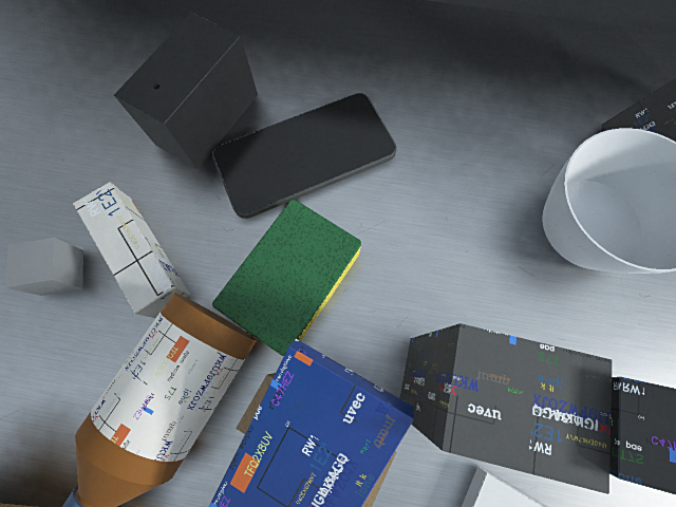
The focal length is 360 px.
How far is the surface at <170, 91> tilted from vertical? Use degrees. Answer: 90
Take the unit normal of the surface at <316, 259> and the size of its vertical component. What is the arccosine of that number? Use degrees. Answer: 0
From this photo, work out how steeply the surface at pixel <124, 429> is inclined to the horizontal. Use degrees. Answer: 3
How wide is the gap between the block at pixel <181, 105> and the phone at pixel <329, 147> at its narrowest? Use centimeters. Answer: 0.4
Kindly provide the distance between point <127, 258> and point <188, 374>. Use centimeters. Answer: 11.1
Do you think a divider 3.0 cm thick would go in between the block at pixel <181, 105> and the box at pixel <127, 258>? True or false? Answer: true
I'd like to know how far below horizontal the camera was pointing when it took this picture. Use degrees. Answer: 74
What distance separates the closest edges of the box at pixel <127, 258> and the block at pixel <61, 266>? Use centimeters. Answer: 2.2
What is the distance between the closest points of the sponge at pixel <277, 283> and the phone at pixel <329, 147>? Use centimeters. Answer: 1.3
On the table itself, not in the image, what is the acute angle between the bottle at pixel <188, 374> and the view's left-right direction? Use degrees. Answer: 61
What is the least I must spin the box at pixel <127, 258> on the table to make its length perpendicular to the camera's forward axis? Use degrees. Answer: 54
